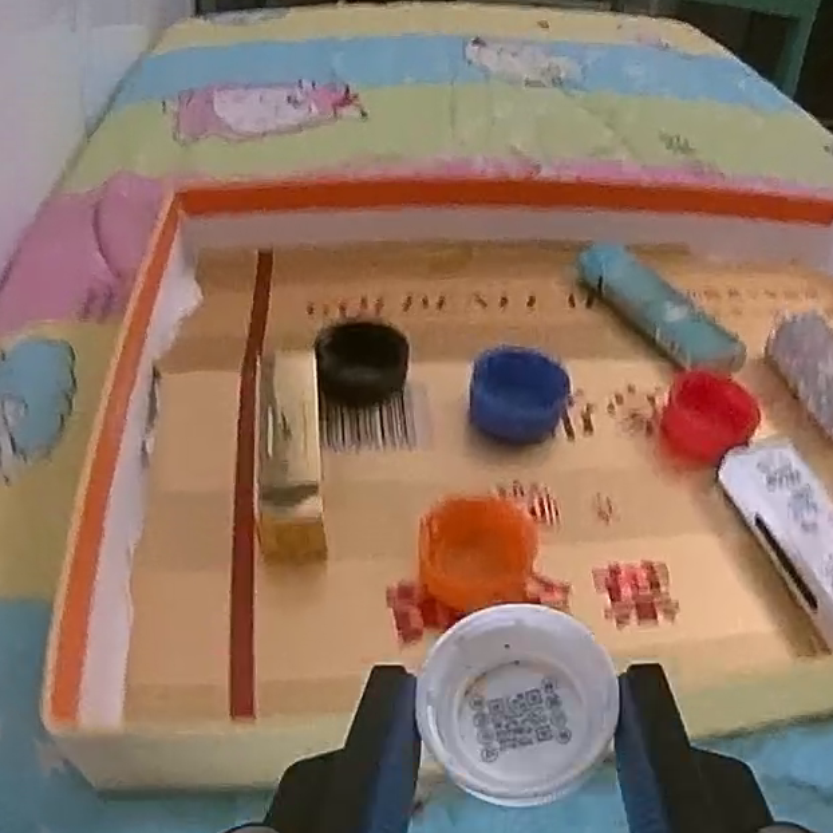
Input: With the camera as the reference point, is the round white plastic cap located at (517, 705) closer or farther than the shallow orange-rimmed cardboard tray located at (103, 464)?
Output: Closer
Input: In the photo, is the round white plastic cap located at (517, 705) further right or further left than the shallow orange-rimmed cardboard tray located at (103, 464)?
Output: Right
Input: Does the round white plastic cap located at (517, 705) have a width smaller than 53 millimeters? Return a boolean.
Output: True
Input: On the screen, to get to the round white plastic cap located at (517, 705), which vertical direction does the shallow orange-rimmed cardboard tray located at (103, 464) need to take?
Output: Down
